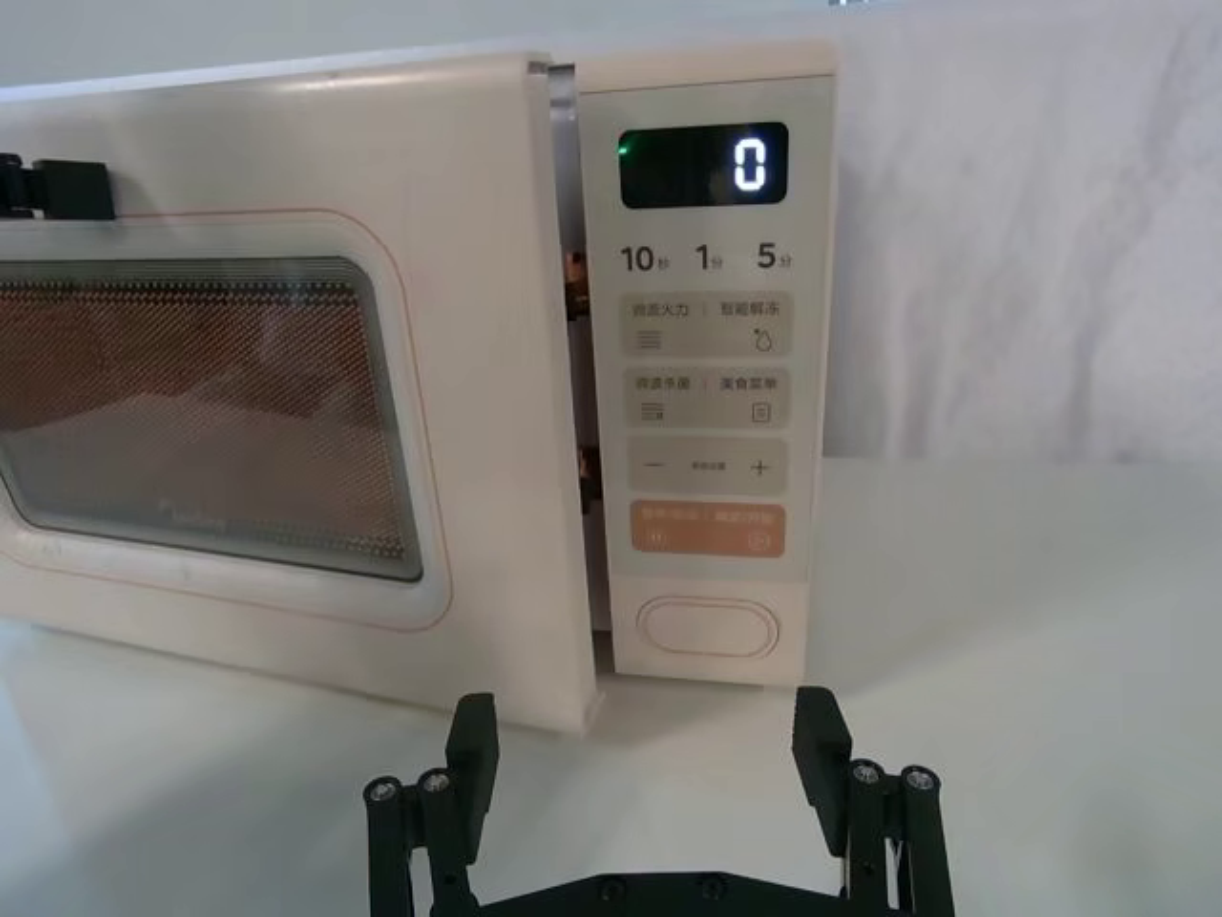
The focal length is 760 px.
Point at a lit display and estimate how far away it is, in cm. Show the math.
Location: (701, 170)
Edge pixels: (618, 171), (788, 161)
Size in pixels = √((788 - 618)² + (171 - 161)²) = 170 px
True size ≈ 5.3 cm
Depth = focal length × true size / size in pixels = 760 × 5.3 / 170 = 23.7 cm
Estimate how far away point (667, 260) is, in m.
0.25
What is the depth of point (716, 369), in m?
0.26
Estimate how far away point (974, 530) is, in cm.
44.7
